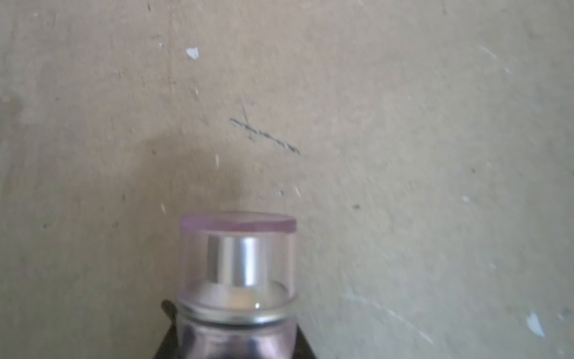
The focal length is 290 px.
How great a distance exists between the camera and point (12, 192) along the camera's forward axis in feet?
0.31

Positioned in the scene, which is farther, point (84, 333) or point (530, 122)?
point (530, 122)

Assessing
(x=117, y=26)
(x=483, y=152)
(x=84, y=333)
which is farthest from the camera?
(x=483, y=152)

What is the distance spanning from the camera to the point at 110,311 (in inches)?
3.81

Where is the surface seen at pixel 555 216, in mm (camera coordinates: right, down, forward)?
(107, 13, 142)

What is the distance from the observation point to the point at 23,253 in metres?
0.09

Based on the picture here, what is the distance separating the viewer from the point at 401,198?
0.423 feet

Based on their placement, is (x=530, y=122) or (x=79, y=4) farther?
(x=530, y=122)

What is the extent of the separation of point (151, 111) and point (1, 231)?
6.9 centimetres

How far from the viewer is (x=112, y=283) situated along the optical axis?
0.323 ft

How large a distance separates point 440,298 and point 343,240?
0.04 metres

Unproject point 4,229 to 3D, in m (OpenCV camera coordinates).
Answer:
(-0.104, 0.018, 0.092)

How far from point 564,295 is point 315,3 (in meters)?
0.15

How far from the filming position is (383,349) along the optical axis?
11.6 cm

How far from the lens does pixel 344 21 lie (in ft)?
0.46

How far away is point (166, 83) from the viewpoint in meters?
0.12

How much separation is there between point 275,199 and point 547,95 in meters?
0.14

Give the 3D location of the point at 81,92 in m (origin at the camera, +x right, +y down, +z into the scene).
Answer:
(-0.086, -0.034, 0.107)

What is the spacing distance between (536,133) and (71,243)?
198mm

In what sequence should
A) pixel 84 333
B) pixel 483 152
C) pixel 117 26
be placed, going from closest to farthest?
pixel 84 333
pixel 117 26
pixel 483 152

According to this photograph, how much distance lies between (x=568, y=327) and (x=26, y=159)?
0.705ft

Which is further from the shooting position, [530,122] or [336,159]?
[530,122]

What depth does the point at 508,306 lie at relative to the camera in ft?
0.43
